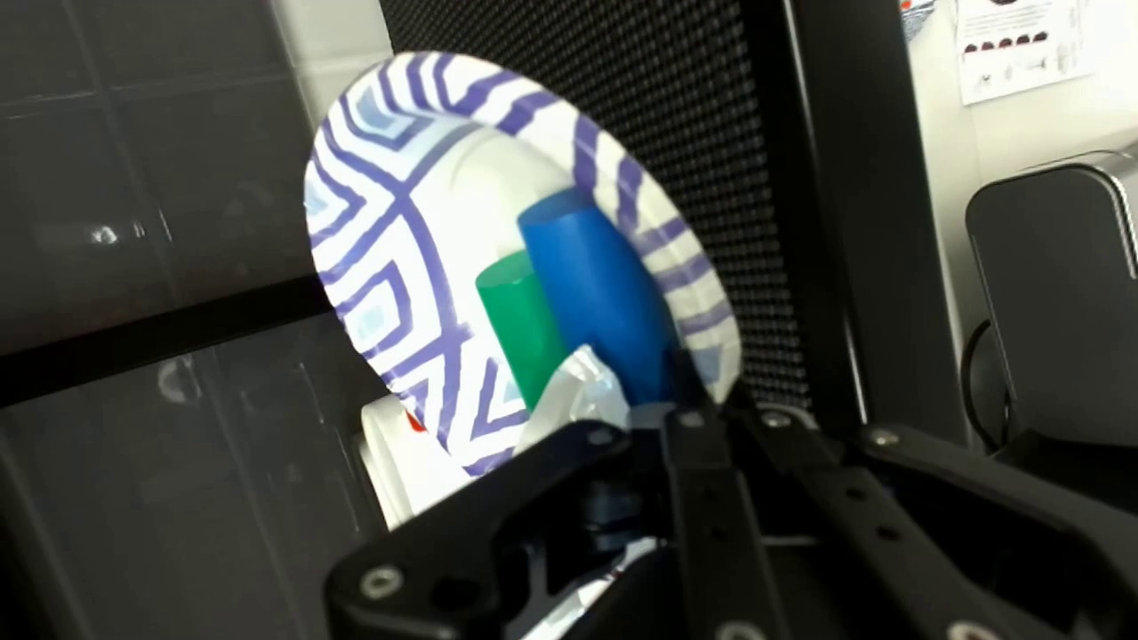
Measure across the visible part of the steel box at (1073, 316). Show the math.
True span ≈ 23.8 cm
Opposite edges: (1037, 170), (1105, 445)
Span in pixels = √((1105 - 1037)² + (445 - 170)²) = 283 px
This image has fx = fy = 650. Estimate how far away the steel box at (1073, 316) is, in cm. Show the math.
Depth = focal length × true span / span in pixels = 650 × 23.8 / 283 = 54.7 cm
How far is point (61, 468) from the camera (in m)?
0.364
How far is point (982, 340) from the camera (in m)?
0.760
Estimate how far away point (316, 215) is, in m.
0.198
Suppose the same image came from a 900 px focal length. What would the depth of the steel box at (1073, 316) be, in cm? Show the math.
Depth = focal length × true span / span in pixels = 900 × 23.8 / 283 = 75.7 cm
